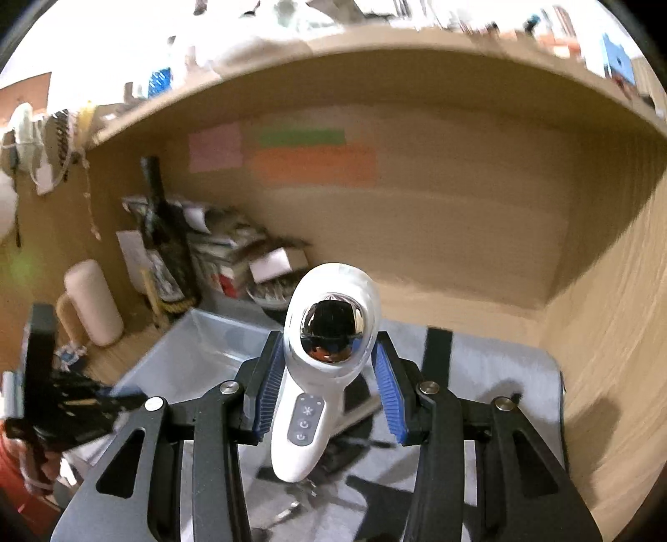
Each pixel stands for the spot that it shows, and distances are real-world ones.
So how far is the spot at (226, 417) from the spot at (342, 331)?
Roughly 60 mm.
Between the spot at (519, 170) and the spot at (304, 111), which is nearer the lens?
the spot at (519, 170)
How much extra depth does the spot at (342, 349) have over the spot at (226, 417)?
Close to 45 mm.
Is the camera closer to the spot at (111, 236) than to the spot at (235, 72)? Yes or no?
No
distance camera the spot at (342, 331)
Close to 109 mm.
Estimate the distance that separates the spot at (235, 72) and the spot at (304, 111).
About 224 mm, straight-line.
